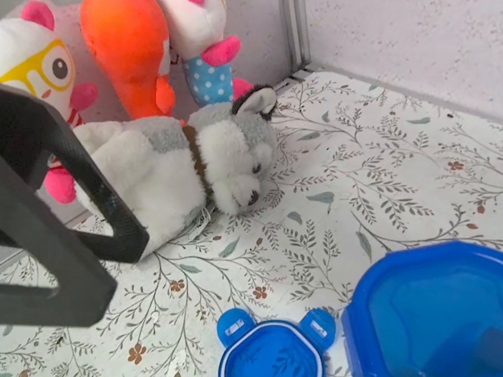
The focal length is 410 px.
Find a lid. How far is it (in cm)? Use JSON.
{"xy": [272, 361], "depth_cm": 34.1}
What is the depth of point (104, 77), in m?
0.539
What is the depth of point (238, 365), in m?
0.346
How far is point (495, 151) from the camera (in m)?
0.443
